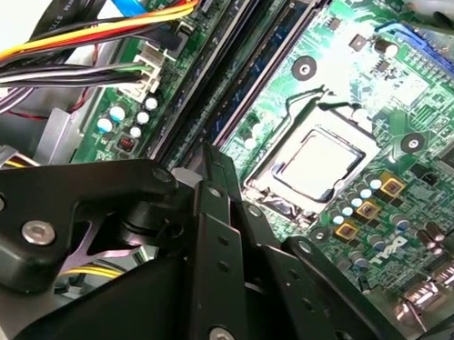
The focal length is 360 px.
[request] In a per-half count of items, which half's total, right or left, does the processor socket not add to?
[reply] Left
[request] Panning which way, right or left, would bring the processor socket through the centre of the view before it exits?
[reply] Right
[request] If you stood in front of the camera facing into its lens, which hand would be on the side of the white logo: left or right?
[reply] Left
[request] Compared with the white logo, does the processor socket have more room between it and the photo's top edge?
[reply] No
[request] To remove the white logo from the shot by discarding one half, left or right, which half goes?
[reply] Right
